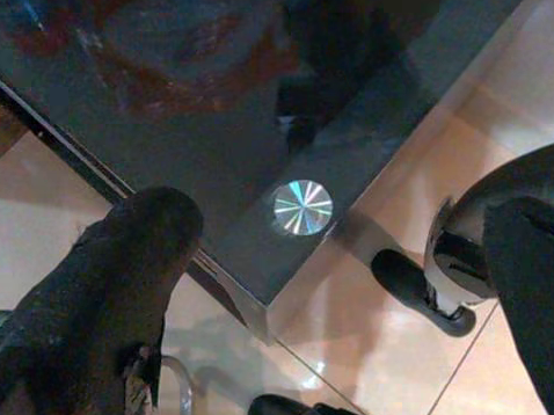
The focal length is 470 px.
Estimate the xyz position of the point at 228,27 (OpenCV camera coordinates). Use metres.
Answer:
(-0.027, -0.100, 0.258)

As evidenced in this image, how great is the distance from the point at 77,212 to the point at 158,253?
733mm

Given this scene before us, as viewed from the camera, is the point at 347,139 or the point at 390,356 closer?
the point at 347,139

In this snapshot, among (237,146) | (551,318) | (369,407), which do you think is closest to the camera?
(551,318)

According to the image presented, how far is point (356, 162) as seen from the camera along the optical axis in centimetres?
24.3

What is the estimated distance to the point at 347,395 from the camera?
2.277ft

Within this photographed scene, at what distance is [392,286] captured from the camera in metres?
0.721

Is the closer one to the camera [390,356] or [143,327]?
[143,327]

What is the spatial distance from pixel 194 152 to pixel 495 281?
17.7 cm

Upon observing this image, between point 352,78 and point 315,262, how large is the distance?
0.104 meters

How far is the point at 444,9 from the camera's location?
0.258 meters

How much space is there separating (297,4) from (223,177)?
10.8 cm

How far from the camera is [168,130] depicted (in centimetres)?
24.6

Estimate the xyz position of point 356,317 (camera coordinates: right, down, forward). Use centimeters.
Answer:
(12.0, 16.5, 71.9)

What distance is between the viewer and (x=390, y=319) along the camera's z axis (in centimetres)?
71.8

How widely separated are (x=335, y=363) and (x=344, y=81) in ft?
1.786

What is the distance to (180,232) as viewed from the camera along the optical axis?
0.092 m

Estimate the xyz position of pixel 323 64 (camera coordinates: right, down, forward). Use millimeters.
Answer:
(25, -78, 252)

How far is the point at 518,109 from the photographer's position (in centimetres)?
78.2

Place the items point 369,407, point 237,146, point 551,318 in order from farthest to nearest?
point 369,407, point 237,146, point 551,318

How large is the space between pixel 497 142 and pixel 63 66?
71.6 centimetres

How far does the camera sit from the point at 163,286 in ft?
0.279

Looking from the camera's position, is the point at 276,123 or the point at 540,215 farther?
the point at 276,123
